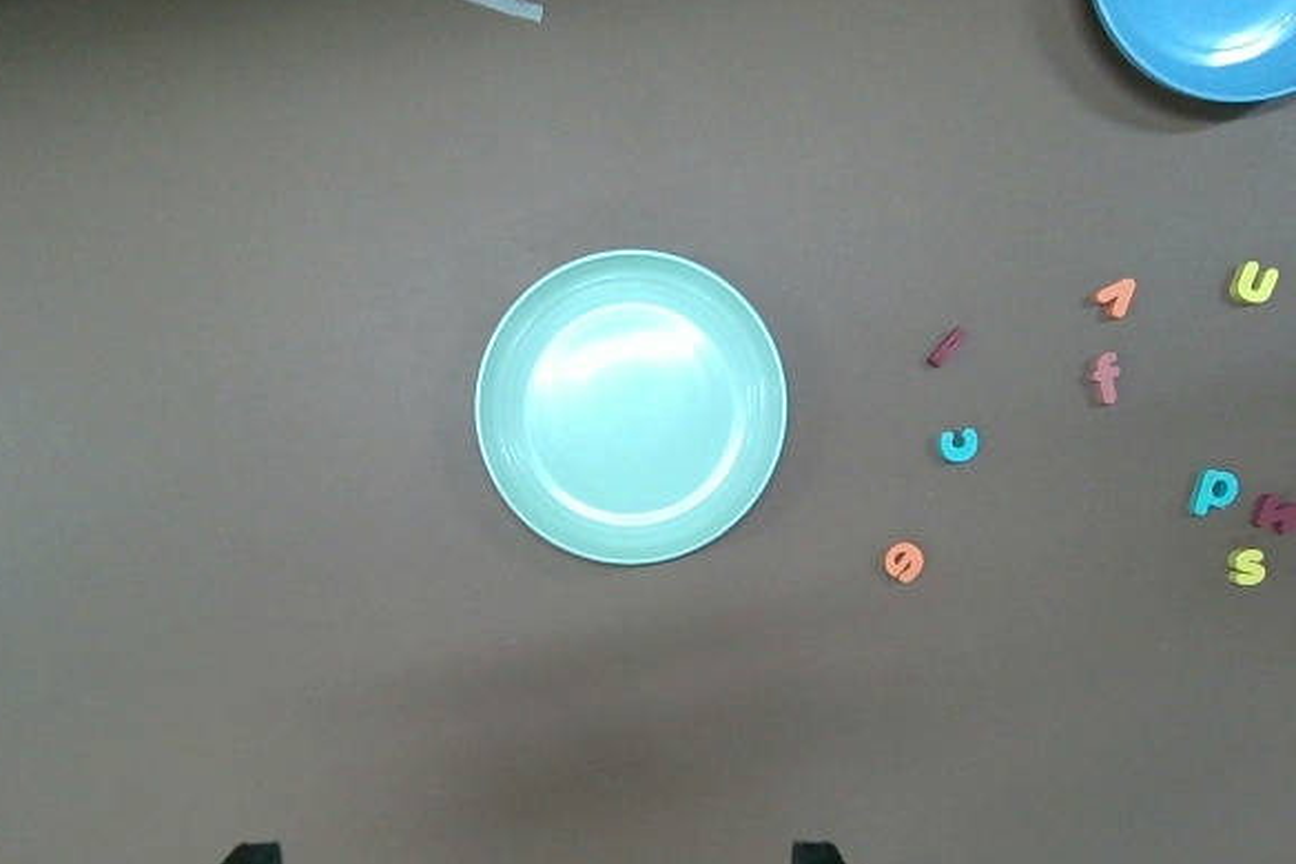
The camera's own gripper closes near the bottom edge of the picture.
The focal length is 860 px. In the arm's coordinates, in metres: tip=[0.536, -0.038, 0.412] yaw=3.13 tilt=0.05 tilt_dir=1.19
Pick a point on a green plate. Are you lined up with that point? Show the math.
Green plate: at (630, 406)
Spot straight below the gripper: (590, 549)
Error right in the picture ≈ 0.027 m
Error up in the picture ≈ 0.091 m
Picture right, in the arm's axes = (cos(yaw), sin(yaw)) = (cos(3.13), sin(3.13)) = (-1.000, 0.012)
Picture up, in the arm's axes = (-sin(yaw), cos(yaw)) = (-0.012, -1.000)
Move = error right * picture right + error up * picture up = 0.027 * (-1.000, 0.012) + 0.091 * (-0.012, -1.000) = (-0.028, -0.091) m
New position = tip + move = (0.536, -0.038) + (-0.028, -0.091) = (0.508, -0.129) m
Length of the move = sqrt((-0.028)^2 + (-0.091)^2) = 0.095 m
Lined up (within 0.02 m)? 0.095 >= 0.02, so no
